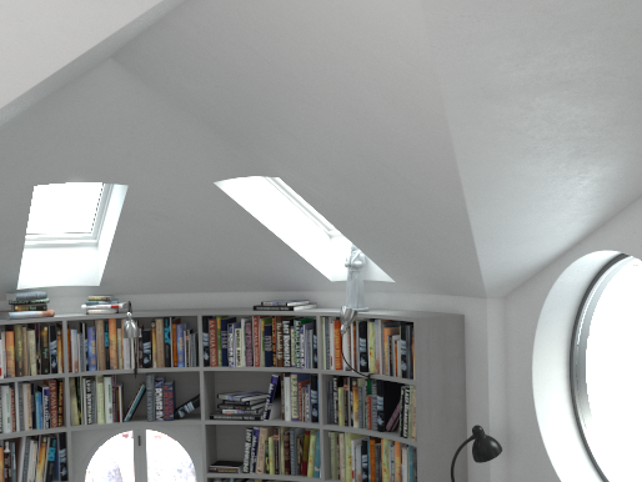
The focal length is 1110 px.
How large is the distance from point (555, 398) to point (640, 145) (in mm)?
2085

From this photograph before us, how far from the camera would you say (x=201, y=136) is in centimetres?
643

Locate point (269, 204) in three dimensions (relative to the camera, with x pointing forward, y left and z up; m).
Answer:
(7.23, 0.34, 0.24)

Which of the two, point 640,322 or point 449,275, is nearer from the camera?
point 449,275

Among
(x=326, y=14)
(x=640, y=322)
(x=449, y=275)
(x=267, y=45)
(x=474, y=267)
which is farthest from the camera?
(x=640, y=322)

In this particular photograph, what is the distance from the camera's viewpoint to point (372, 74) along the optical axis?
426 cm

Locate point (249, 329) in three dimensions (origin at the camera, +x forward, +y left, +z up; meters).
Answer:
(7.74, 0.50, -0.62)

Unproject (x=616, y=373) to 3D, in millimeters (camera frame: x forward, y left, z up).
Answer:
(23332, -6282, -2829)

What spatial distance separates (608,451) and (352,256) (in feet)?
56.8

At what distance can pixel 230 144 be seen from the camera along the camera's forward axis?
6350 mm

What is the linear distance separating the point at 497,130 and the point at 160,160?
2842mm

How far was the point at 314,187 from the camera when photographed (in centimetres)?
631

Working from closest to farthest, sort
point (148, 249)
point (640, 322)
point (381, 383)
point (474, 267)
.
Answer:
point (474, 267)
point (381, 383)
point (148, 249)
point (640, 322)

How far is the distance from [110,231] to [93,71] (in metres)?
1.75

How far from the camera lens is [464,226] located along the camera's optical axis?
5.49 meters

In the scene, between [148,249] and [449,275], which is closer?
[449,275]

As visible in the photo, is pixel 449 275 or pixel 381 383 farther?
pixel 381 383

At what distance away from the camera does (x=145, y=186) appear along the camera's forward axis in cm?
700

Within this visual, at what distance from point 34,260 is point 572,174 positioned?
4.22 meters

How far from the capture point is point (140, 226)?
7383mm

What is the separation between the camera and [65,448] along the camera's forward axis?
772 cm

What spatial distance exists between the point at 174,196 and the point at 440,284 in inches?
70.0

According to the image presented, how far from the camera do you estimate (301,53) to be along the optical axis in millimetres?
4445
